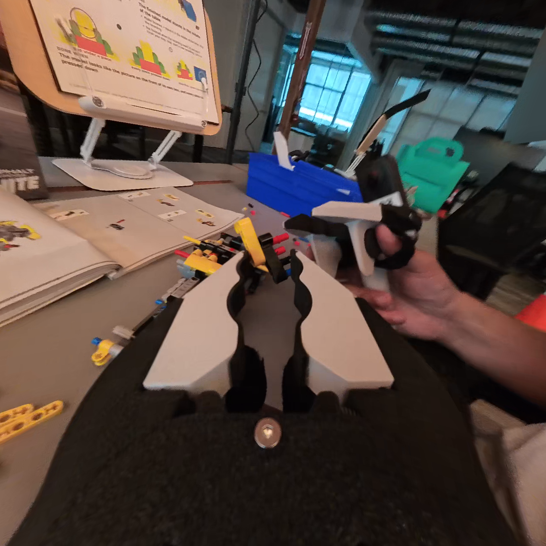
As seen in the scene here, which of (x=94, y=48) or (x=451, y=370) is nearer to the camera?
(x=451, y=370)

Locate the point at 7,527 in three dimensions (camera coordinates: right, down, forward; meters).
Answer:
(-0.125, 0.120, 0.108)

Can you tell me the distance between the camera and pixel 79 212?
323mm

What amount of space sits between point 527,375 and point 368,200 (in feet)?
0.784

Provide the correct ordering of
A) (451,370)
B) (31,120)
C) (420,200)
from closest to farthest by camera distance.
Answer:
(451,370) → (420,200) → (31,120)

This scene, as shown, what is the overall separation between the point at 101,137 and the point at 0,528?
9.976 ft

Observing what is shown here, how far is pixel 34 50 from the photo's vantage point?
11.10 inches

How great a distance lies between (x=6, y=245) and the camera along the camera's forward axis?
226 mm

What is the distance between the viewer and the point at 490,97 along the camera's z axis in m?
4.952

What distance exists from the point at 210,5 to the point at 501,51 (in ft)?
15.785

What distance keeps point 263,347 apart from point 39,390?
0.165 meters

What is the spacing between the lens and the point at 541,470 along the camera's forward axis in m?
0.179

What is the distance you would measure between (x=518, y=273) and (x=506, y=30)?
363.9cm

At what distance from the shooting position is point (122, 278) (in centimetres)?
25.2

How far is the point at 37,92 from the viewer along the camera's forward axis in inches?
11.42

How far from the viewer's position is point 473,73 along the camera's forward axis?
182.70 inches

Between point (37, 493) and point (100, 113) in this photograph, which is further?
point (100, 113)

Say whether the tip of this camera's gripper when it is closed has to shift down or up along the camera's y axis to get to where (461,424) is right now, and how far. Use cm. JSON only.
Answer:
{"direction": "down", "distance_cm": 5.1}

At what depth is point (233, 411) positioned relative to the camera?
174 millimetres

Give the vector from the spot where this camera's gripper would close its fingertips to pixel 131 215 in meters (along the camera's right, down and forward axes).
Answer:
(-0.222, -0.077, 0.208)

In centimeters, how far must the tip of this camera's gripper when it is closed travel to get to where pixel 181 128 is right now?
44.1

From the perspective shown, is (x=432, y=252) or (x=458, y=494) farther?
(x=432, y=252)

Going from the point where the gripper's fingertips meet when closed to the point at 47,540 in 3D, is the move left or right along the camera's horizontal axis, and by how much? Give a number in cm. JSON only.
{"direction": "left", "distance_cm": 3.7}

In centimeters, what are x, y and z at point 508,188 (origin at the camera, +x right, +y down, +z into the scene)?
(108.3, -38.6, 105.3)

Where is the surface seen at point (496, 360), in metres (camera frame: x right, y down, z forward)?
(0.224, 0.087, 0.229)

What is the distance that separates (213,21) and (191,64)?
4.826 m

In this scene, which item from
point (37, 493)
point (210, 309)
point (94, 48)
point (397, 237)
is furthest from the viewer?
point (94, 48)
